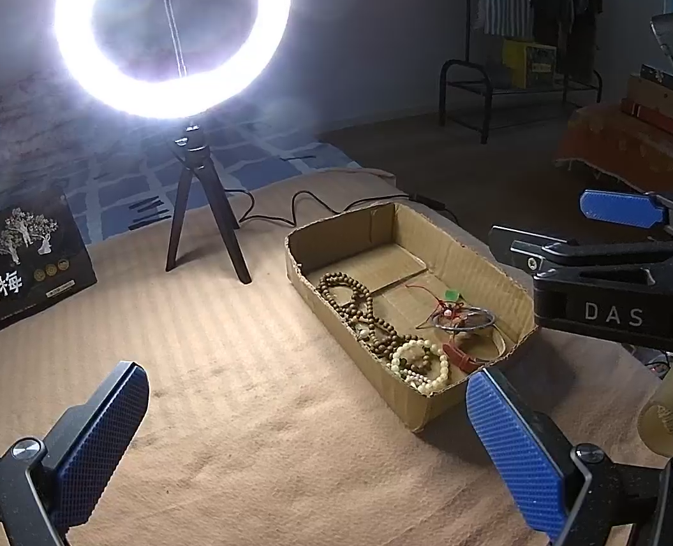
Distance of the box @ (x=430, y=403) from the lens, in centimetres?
28 centimetres
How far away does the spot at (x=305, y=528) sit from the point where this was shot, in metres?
0.25 metres
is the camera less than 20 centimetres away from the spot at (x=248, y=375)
no
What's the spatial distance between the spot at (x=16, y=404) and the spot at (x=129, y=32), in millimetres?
430 millimetres
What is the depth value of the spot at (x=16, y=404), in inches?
12 inches
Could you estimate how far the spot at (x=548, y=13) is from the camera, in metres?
1.58 metres
